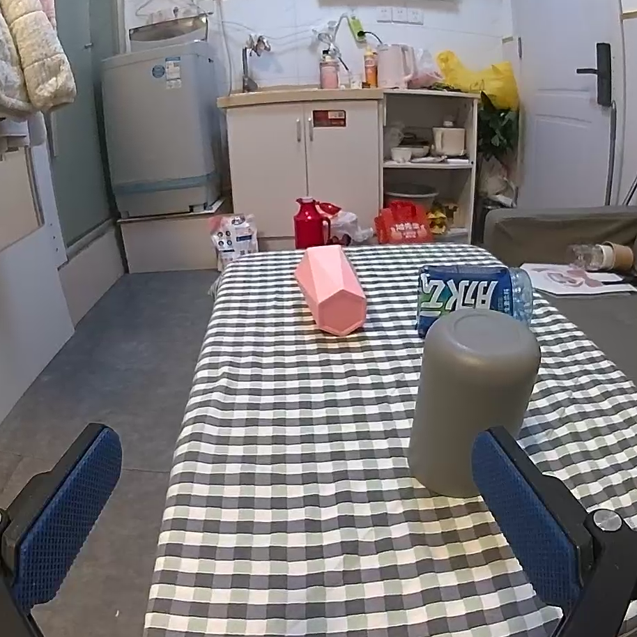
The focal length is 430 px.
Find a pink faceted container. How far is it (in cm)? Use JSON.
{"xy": [324, 274], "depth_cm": 42.7}
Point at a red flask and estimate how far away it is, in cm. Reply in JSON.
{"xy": [312, 228], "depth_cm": 167.7}
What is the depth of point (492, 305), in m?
0.364
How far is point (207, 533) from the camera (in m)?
0.226
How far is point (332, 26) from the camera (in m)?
1.947
